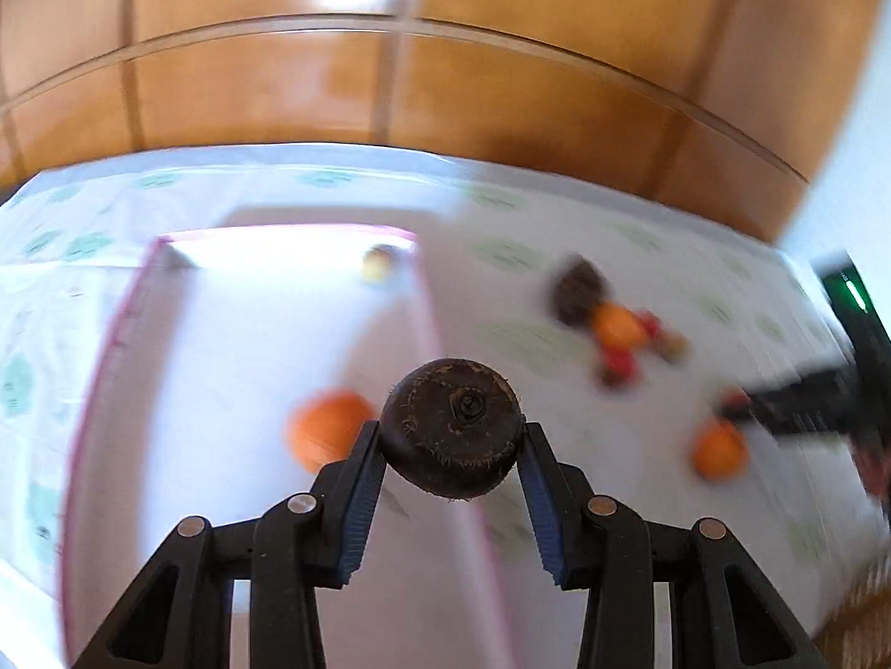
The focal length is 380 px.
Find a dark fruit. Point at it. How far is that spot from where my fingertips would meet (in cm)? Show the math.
Where the fingertips would meet: pixel (449, 428), depth ~ 13.1 cm
Dark fruit: pixel (451, 419), depth ~ 10.6 cm
Ahead = object depth - fingertip depth = 10.6 - 13.1 = -2.5 cm
Right of the fingertips ~ 0.1 cm
Down from the fingertips ~ -0.9 cm
Distance = sqrt(ahead**2 + right**2 + down**2) = sqrt((-2.5)**2 + 0.1**2 + (-0.9)**2) = 2.7 cm
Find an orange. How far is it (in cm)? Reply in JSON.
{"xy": [323, 428], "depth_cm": 14.2}
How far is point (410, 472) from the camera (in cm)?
10.4
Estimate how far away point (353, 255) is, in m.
0.26
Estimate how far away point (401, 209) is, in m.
0.33
